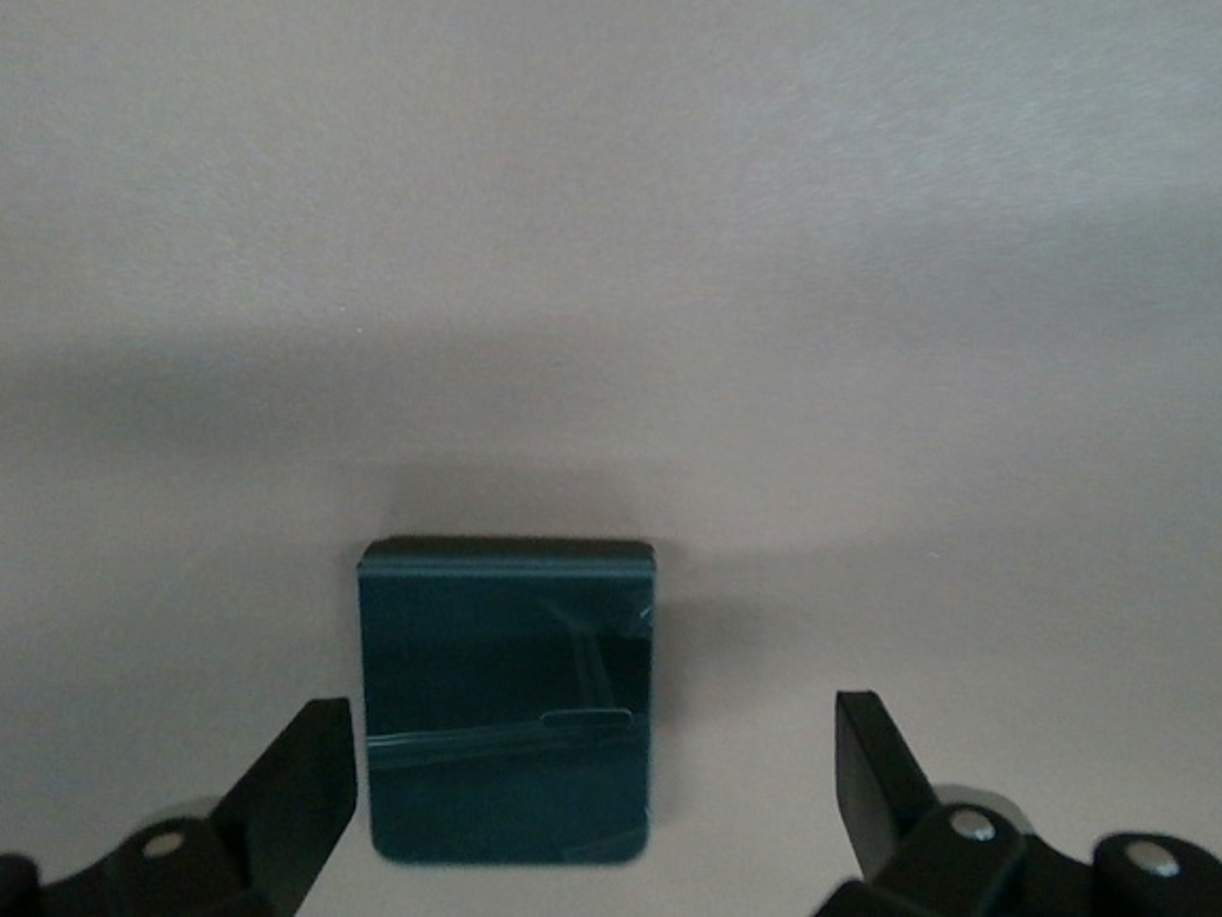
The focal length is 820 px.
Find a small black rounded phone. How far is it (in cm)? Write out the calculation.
Pixel: (507, 702)
Edges: (506, 538), (506, 862)
Size in the image = 862 - 538 = 324 px
Physical size ≈ 8.2 cm
Depth = focal length × physical size / size in the image = 820 × 8.2 / 324 = 20.8 cm
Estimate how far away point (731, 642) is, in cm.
21.2
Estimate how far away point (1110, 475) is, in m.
0.205
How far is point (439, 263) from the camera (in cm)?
19.2
